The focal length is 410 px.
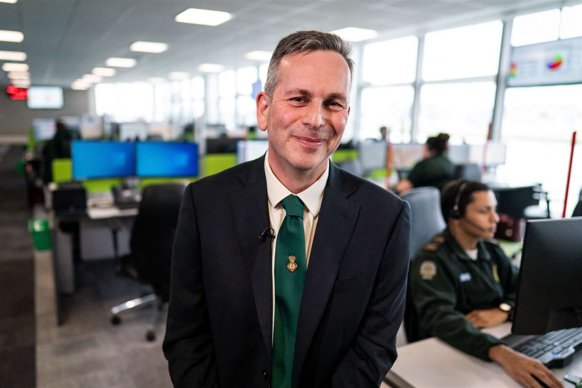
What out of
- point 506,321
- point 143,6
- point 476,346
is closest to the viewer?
point 476,346

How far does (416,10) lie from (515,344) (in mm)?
4682

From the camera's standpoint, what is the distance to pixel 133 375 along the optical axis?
7.81ft

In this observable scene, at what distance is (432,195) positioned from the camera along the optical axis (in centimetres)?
225

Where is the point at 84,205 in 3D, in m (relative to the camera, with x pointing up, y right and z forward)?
(-0.09, -1.60, 3.19)

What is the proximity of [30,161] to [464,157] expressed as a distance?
6.32 metres

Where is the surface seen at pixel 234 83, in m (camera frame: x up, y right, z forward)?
(3.25, -1.65, 12.06)

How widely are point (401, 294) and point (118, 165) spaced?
3.33 meters

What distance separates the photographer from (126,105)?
1947 centimetres

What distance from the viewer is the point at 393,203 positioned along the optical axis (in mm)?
1006

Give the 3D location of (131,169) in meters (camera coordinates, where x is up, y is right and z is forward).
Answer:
(0.23, -1.48, 3.83)

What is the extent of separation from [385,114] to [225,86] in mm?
6353

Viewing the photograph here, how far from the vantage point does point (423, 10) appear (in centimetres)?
512

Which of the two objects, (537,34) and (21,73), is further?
(21,73)

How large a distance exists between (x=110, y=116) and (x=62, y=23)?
447 centimetres

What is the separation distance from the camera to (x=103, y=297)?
343 cm

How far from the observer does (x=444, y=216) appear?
181 cm

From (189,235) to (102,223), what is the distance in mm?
3341

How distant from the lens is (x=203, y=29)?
20.7 ft

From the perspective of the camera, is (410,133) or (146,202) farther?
(410,133)

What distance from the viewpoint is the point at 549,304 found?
1.20 metres

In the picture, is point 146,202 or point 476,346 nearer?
point 476,346

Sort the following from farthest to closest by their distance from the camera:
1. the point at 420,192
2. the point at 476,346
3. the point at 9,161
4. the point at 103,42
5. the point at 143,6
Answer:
1. the point at 9,161
2. the point at 103,42
3. the point at 143,6
4. the point at 420,192
5. the point at 476,346
